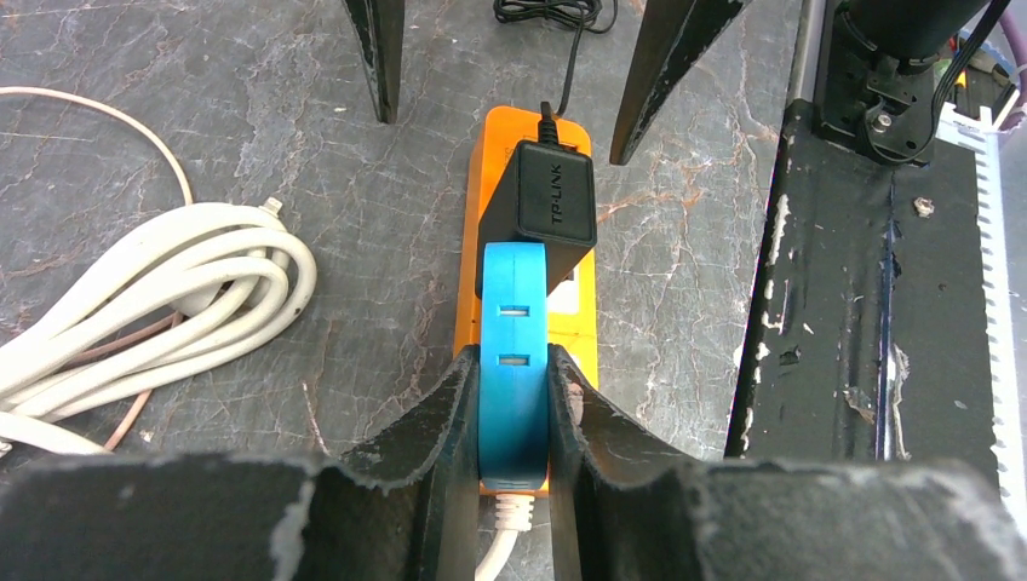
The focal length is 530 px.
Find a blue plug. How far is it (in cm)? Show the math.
Location: (514, 301)
Edge pixels: (512, 241), (512, 493)
Apparent size = 493 - 241 = 252 px
Real size ≈ 6.4 cm
Depth = focal length * real size / apparent size = 530 * 6.4 / 252 = 13.5 cm
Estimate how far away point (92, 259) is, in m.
0.214
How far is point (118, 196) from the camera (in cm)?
22.7
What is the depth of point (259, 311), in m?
0.194
